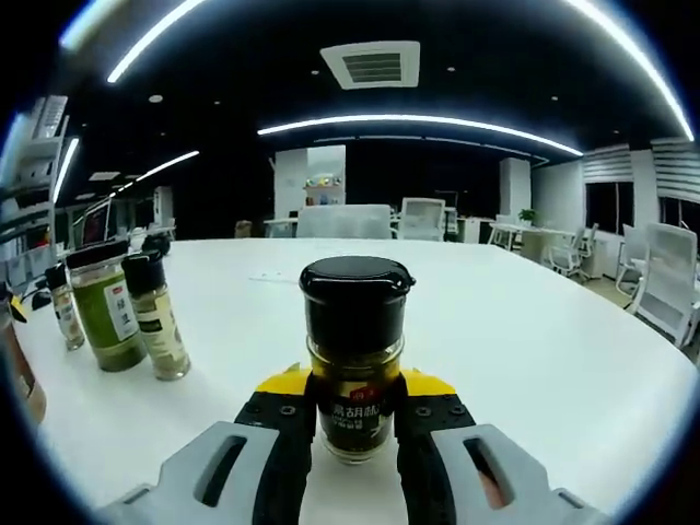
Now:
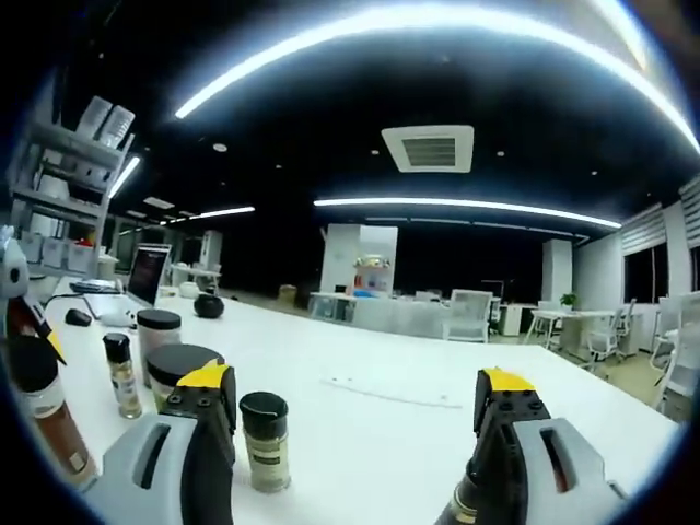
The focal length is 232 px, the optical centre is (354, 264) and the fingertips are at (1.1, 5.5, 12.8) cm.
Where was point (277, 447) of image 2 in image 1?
[154, 305]
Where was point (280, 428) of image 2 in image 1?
[156, 277]
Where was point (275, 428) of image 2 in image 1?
[150, 277]
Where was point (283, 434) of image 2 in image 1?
[161, 286]
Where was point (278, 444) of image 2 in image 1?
[154, 300]
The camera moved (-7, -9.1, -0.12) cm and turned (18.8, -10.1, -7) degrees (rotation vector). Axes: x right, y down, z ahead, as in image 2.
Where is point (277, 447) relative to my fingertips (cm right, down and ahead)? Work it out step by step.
Same point in image 1: (154, 305)
Lens distortion: too large to triangulate
Estimated depth: about 13.3 cm
Right of the camera: about -6.2 cm
Down from the camera: about 14.6 cm
From the fingertips = (right, down, depth) - fingertips = (-6.2, 14.6, 13.3) - (1.1, 5.5, 12.8) = (-7.3, 9.1, 0.5) cm
If I closed now, would that point be between the fingertips? no
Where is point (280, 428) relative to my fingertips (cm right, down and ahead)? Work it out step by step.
Same point in image 1: (156, 277)
Lens distortion: too large to triangulate
Estimated depth: about 13.8 cm
Right of the camera: about -5.7 cm
Down from the camera: about 12.6 cm
From the fingertips = (right, down, depth) - fingertips = (-5.7, 12.6, 13.8) - (1.1, 5.5, 12.8) = (-6.8, 7.1, 1.0) cm
If I closed now, would that point be between the fingertips? no
